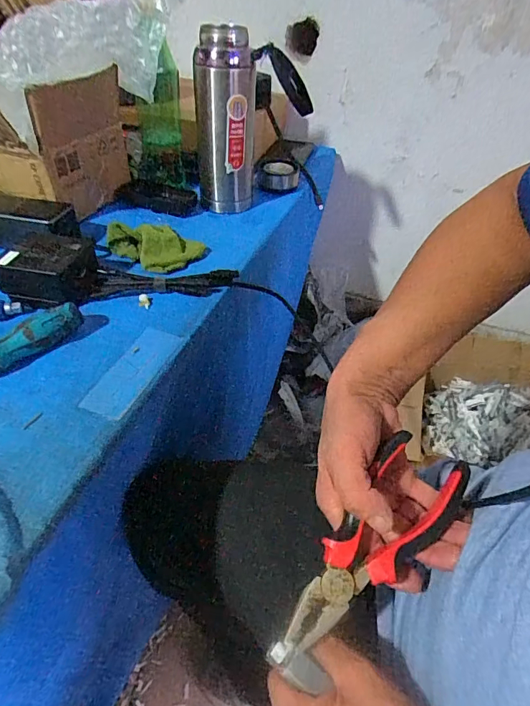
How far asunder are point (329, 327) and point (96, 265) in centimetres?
65.9

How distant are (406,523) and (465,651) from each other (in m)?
0.080

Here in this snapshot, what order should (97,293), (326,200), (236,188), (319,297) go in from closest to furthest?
(97,293) → (236,188) → (326,200) → (319,297)

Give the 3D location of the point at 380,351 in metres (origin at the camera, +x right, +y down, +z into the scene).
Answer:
(0.089, -0.001, 0.334)

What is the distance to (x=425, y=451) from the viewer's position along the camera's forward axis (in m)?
0.916

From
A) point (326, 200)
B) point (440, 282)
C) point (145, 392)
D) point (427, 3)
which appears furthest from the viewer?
point (326, 200)

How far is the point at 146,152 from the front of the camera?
649 mm

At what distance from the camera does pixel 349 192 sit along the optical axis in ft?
2.964

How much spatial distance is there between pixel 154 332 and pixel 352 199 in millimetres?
629

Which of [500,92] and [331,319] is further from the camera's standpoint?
[331,319]

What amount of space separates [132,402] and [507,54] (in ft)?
2.590

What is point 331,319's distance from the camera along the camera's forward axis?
1.039 m

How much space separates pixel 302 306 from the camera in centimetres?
101.2

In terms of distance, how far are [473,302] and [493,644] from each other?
0.750 feet

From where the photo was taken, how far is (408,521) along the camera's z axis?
1.034 ft

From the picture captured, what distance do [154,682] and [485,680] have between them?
69.0 cm

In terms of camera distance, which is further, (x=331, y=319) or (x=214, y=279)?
(x=331, y=319)

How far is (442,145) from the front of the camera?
0.798m

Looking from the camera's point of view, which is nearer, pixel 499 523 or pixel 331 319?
pixel 499 523

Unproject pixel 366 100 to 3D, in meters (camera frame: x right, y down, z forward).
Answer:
(0.188, -0.468, 0.807)

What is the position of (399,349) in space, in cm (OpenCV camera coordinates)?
(10.3, -0.3, 33.4)

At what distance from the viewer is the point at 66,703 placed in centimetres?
48.7

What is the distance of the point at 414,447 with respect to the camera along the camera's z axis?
90.9 centimetres
